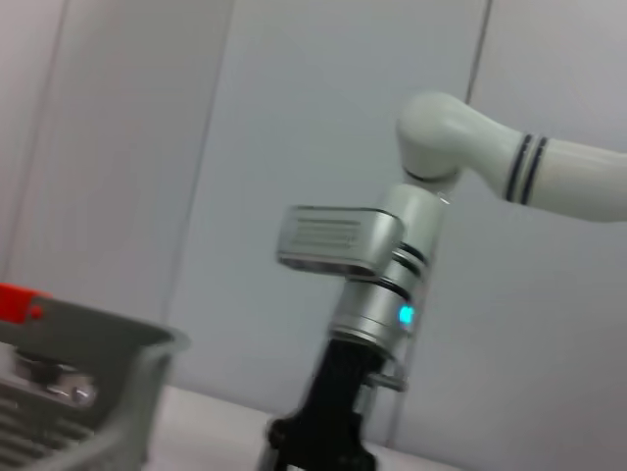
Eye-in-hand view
**How far does the spot at (59,20) lie from the point of view of this shot, in m?**
0.585 m

**How far does the spot at (603,259) lie from the point of view of this shot, in m?**
0.809 m

**How far does the spot at (254,30) lie from the point of view of this shot, in m?**
0.955 m

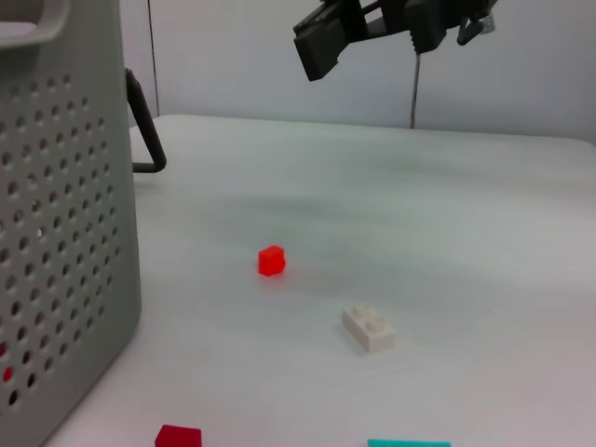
**How far does the spot at (415,156) lie from the point of view of this shot, in m?**
0.652 m

**How far does the spot at (212,404) lie from the point of view of this shot, in m?**
0.262 m

**How far does the spot at (188,343) lie from the point of view of this shot, in m?**
0.307 m

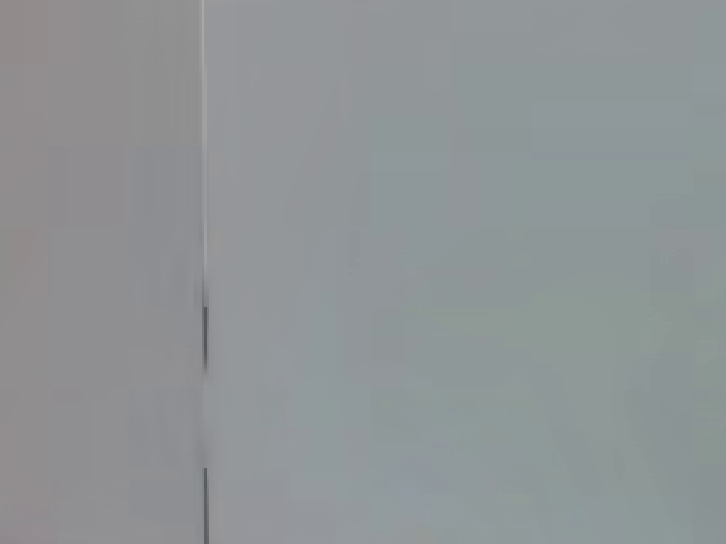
**How far does the spot at (205,477) lie from the point of view of this shot, in m?**
0.909 m

**How far does the spot at (258,434) lie from the point of view of this shot, in m?**
0.900 m

**How far does the spot at (359,298) lie from the point of view of this shot, in m?**
0.876 m

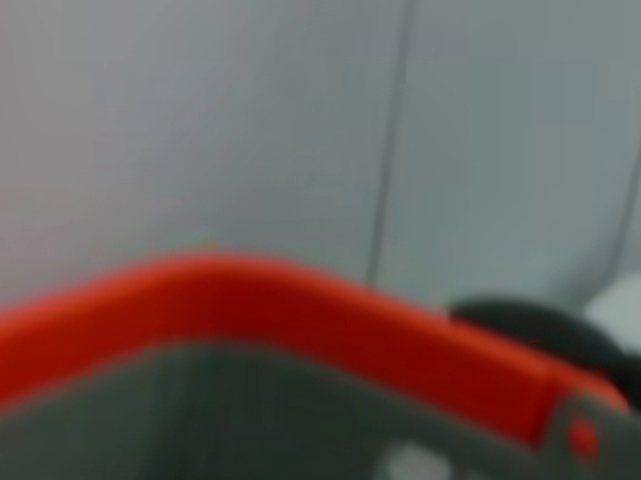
**How far does the spot at (394,151) lie from the point of view of this shot, in m?**
0.513 m

**How far does the spot at (197,424) lie from the point of view of this shot, in m?**
0.366 m

**How far does the spot at (375,406) lie from the point of view of this shot, in m?**
0.350 m

